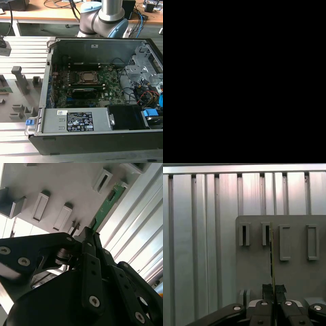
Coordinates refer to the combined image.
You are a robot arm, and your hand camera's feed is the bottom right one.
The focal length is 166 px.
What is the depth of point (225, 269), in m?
0.281
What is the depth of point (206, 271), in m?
0.281
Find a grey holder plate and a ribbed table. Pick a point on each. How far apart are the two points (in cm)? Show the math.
Grey holder plate: at (296, 276), depth: about 27.8 cm
Ribbed table: at (180, 251), depth: about 28.0 cm
Difference across the image: about 20.3 cm
Depth difference = 28.0 - 27.8 = 0.2 cm
Straight-line distance = sqrt(difference across the image^2 + depth difference^2) = sqrt(20.3^2 + 0.2^2) = 20.3 cm
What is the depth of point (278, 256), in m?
0.276
